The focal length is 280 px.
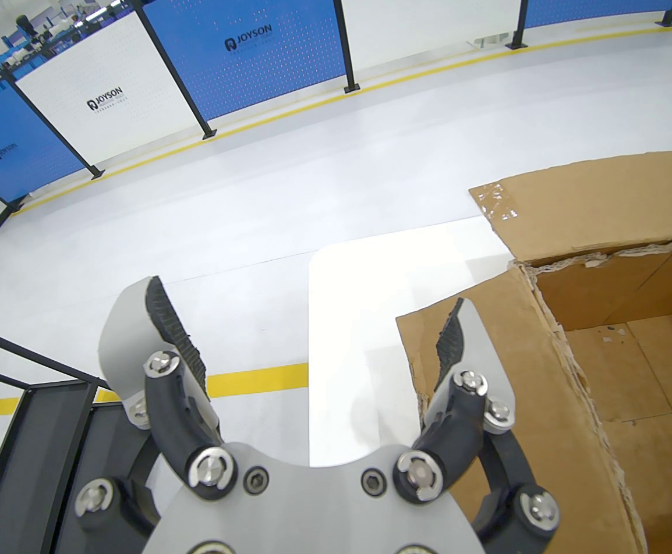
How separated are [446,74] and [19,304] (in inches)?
150.07

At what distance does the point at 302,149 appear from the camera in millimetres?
2118

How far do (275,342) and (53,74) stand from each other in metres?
3.069

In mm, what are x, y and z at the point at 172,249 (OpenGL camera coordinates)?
(-1057, 181, -1717)

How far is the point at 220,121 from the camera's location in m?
2.615

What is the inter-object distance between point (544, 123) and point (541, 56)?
1.087 metres

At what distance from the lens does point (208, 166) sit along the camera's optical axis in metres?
2.276

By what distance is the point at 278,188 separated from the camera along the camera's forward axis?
1.871 metres

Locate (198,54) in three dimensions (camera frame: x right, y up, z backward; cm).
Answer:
(-110.7, 181.3, -215.5)

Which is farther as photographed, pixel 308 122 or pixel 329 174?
pixel 308 122

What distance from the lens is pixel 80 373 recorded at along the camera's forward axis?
2.618ft

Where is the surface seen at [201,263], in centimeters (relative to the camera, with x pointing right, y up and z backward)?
(-78.9, 8.2, -158.7)

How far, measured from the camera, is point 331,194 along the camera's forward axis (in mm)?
1728

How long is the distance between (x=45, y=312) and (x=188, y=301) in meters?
1.175

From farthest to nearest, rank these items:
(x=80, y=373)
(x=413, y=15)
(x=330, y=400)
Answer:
(x=413, y=15) > (x=80, y=373) > (x=330, y=400)

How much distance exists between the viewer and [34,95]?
2.118 m

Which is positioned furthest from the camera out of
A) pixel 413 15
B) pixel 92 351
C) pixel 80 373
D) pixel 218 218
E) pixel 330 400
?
pixel 413 15

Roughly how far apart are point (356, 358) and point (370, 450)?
11.3 centimetres

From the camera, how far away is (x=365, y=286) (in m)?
0.457

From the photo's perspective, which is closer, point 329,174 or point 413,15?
point 329,174

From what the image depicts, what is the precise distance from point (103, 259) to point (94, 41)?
1.776 m

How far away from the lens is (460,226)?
0.492m

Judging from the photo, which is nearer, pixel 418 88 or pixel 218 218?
pixel 218 218
